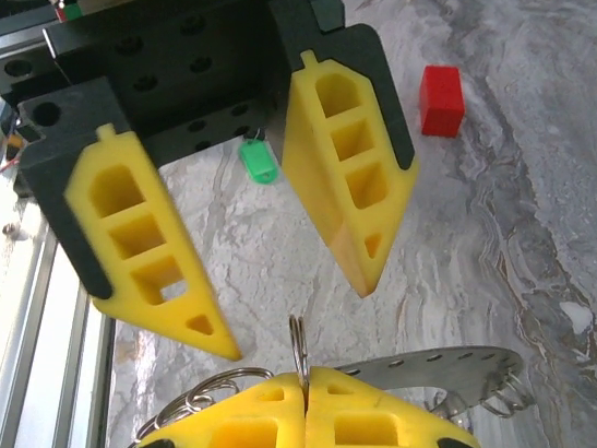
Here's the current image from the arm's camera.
From the lens, point (72, 344) is about 263 mm away.
The camera sees point (313, 330) at a depth of 265 mm.
Going straight from point (402, 303) to point (592, 57) covers 357 mm.
The range from the camera to point (592, 57) is 432 mm.
The actual distance between point (72, 344) and point (313, 330) is close to 151 mm.
Between point (402, 303) and point (121, 66), the one that lies farther from the camera is point (402, 303).
Along the camera's viewing axis, point (122, 239) is 102 mm out.
The camera's distance to point (188, 31) comes out to 111 mm.
